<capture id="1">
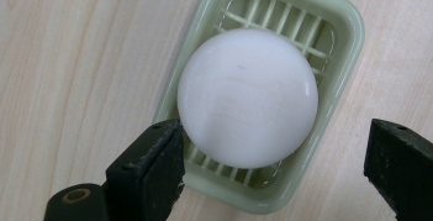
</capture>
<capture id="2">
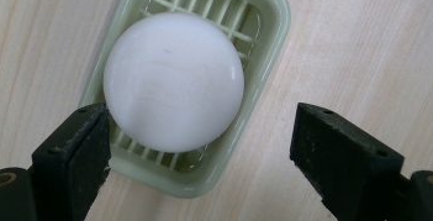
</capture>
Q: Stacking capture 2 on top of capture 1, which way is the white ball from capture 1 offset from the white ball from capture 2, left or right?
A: Right
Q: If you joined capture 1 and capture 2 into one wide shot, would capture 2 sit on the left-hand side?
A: No
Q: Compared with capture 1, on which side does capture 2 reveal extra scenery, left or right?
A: Right
